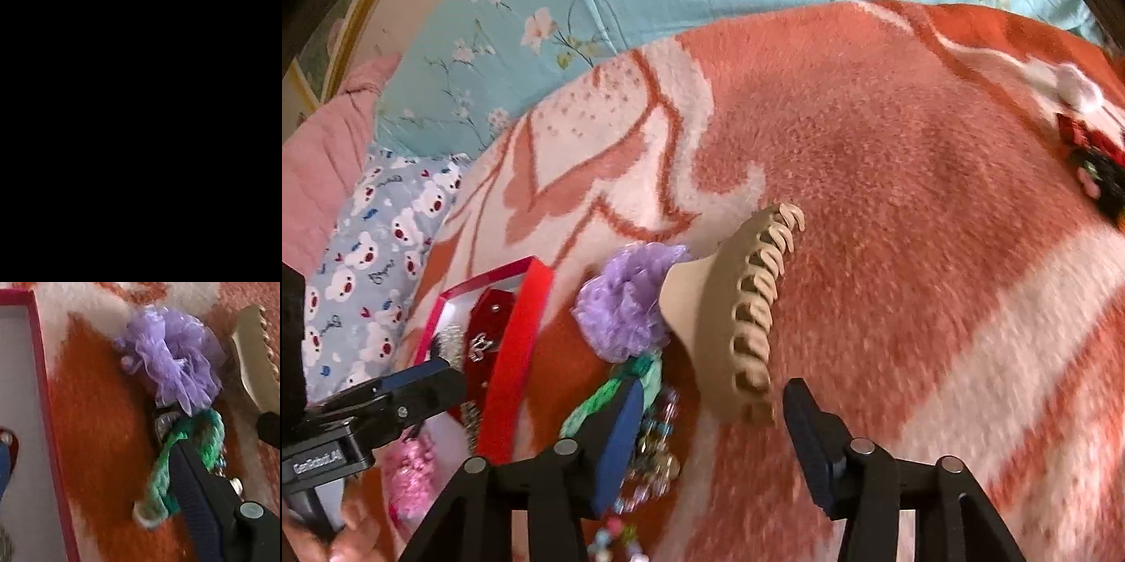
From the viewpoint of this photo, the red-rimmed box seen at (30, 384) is 17.8 centimeters away.
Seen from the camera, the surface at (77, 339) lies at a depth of 20.9 centimeters.
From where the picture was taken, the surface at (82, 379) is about 20.2 centimeters away.
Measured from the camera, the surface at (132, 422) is 21.0 centimeters away.
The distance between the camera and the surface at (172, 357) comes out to 20.3 centimeters.
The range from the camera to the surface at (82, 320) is 21.5 centimeters.
